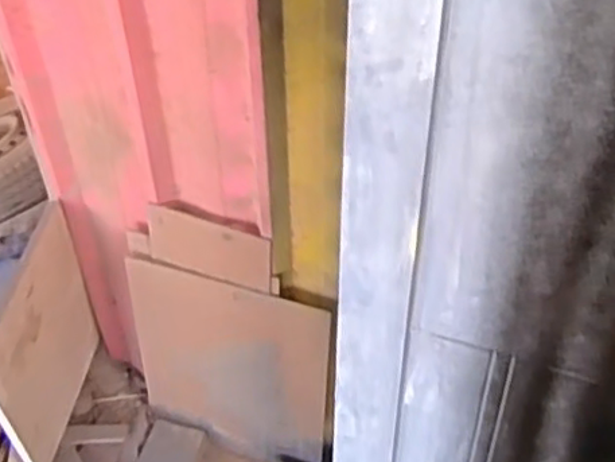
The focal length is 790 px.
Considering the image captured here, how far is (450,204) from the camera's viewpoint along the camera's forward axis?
1.042 meters

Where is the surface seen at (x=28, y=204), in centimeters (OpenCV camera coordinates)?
(-71.6, -6.9, 200.7)

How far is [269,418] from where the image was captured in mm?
1908

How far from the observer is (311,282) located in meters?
1.574

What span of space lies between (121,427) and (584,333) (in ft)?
4.217

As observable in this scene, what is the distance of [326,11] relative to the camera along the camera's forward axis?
1.132 metres

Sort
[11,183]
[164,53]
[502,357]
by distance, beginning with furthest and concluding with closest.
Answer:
[11,183]
[164,53]
[502,357]

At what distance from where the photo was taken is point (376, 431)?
1392mm

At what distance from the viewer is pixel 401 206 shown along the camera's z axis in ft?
3.511

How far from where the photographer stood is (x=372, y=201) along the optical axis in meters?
1.079

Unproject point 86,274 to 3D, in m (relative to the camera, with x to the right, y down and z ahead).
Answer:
(-0.520, 0.101, 1.847)

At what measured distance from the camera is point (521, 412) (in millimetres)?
1238

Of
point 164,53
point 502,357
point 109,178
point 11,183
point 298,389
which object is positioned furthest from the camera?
point 11,183

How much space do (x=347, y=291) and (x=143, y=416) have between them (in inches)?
38.40

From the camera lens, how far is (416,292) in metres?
1.160

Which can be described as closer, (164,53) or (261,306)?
(164,53)

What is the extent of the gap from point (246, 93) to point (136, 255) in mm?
516

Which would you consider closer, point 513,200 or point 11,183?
point 513,200

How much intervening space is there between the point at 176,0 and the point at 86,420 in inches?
46.00

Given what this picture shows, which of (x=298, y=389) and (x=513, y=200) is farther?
(x=298, y=389)

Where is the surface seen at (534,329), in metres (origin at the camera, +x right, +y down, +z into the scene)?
(0.315, 0.136, 1.118)

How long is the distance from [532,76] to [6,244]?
1.493 meters

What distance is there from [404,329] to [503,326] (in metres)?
0.156
